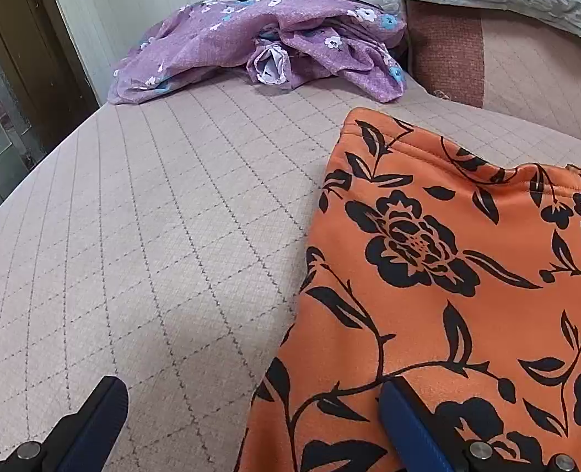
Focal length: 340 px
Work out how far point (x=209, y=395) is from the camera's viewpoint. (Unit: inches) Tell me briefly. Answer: In camera coordinates, point (x=209, y=395) has a depth of 5.9 inches.
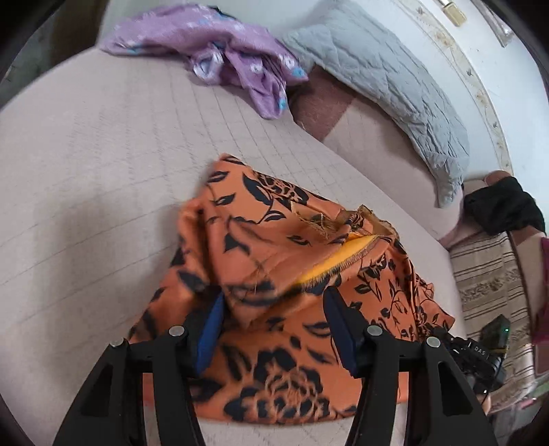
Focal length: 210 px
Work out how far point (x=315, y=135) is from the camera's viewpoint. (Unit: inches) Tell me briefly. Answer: In camera coordinates, point (x=315, y=135) has a depth of 17.1 inches.
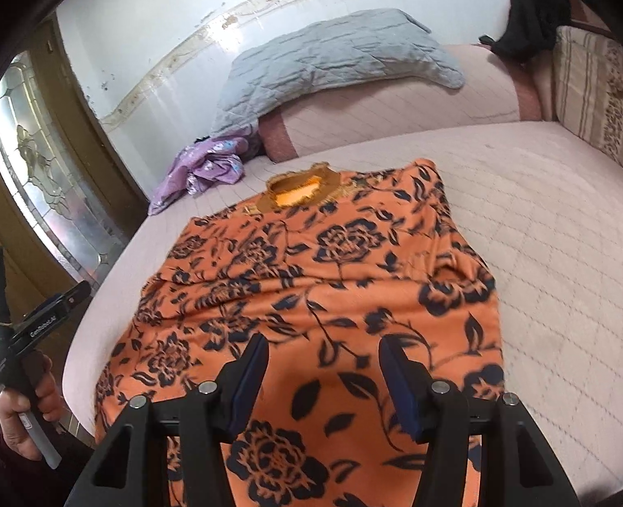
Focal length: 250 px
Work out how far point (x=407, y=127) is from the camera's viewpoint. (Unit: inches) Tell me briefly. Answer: In camera coordinates, point (x=407, y=127) has a depth of 20.8 inches.
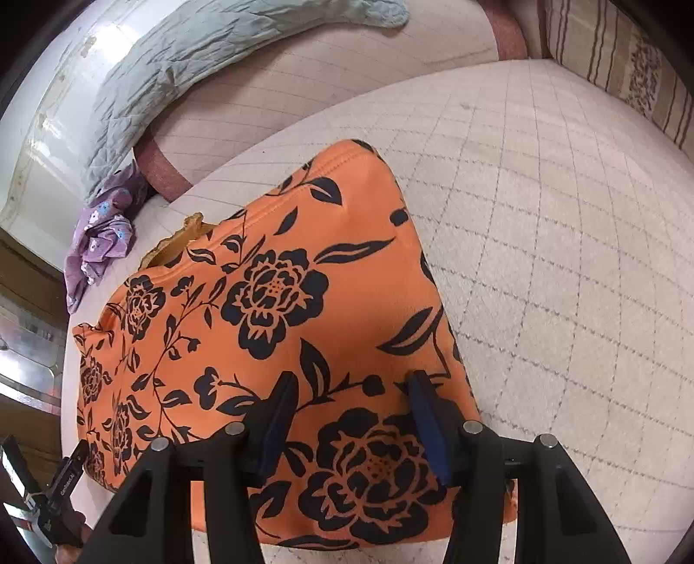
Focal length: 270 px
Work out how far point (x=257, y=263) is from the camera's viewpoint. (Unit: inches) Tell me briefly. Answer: In camera coordinates, point (x=257, y=263) has a depth of 7.2 inches.
